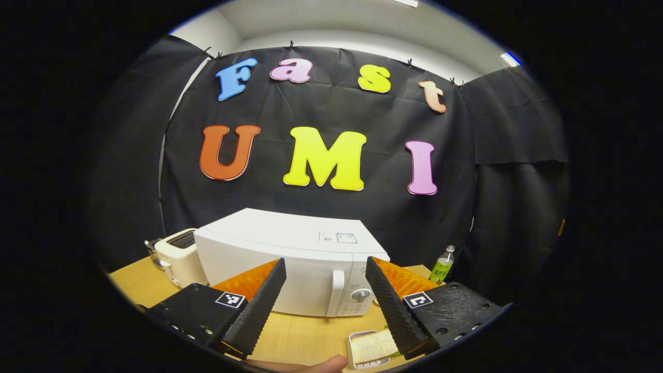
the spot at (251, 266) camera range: 0.25 m
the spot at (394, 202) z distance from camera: 0.69 m
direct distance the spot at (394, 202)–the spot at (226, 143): 0.82 m
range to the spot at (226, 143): 0.62 m
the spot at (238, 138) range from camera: 0.63 m
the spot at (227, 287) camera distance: 0.08 m
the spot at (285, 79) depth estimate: 0.65 m
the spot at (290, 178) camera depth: 0.67 m
